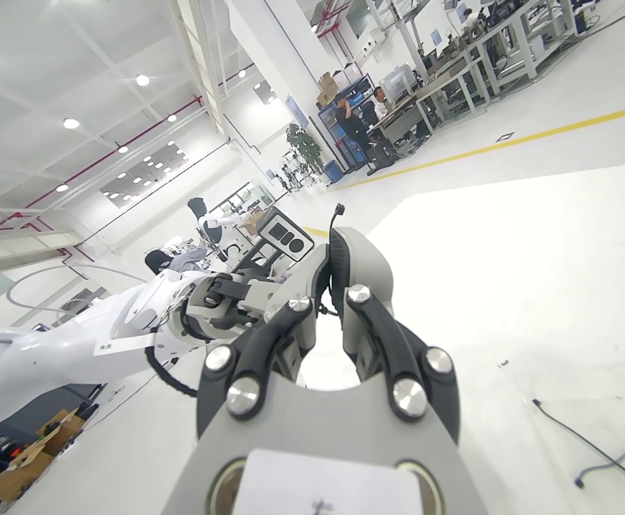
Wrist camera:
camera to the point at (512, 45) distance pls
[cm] about 245.6 cm
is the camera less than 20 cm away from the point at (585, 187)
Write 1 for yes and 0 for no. 0
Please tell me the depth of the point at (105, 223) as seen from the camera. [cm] about 586.0 cm
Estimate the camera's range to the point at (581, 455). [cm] about 16.4 cm
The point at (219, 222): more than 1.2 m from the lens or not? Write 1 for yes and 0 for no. 1
